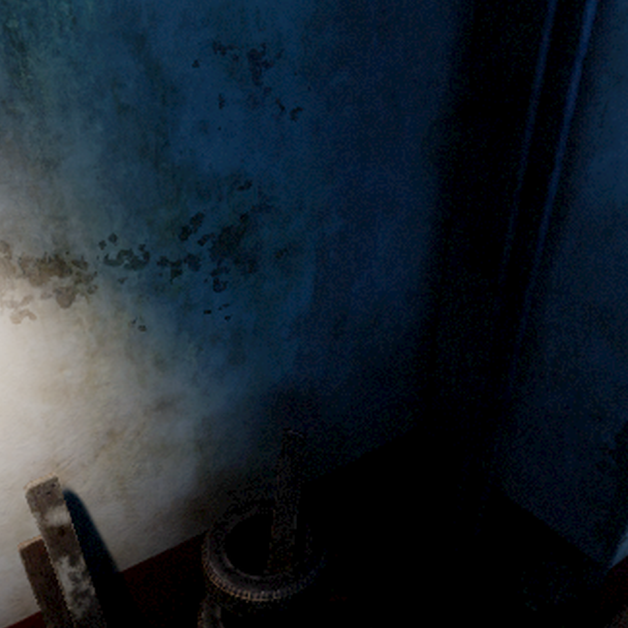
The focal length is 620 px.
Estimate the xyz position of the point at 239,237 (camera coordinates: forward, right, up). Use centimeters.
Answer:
(306, -35, 36)

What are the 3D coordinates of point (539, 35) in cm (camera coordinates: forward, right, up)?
(295, 105, 128)

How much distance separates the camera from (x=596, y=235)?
3068mm

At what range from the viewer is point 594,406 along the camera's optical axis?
331 cm

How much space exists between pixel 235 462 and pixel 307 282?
1.16 metres

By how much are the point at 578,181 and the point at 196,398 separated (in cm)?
224

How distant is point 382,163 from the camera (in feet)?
11.1

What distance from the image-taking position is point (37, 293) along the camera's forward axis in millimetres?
2613

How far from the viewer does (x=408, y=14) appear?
3.11 meters

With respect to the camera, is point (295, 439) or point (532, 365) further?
point (532, 365)

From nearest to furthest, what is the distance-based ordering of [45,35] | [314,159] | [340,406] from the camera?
1. [45,35]
2. [314,159]
3. [340,406]

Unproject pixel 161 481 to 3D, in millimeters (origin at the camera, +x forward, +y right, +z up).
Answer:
(3378, -829, -931)

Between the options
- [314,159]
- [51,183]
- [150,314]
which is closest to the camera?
[51,183]

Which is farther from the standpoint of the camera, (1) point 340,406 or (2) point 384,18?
(1) point 340,406

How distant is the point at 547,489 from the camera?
147 inches

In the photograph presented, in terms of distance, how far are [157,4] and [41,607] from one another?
9.26 ft

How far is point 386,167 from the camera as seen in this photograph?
11.2 feet

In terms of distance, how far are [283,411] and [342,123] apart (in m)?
1.66

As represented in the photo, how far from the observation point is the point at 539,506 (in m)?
3.83

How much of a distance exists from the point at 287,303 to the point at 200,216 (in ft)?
2.40

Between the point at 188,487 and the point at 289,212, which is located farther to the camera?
the point at 188,487

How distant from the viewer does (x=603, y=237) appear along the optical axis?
3.03m

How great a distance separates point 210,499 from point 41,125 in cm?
222
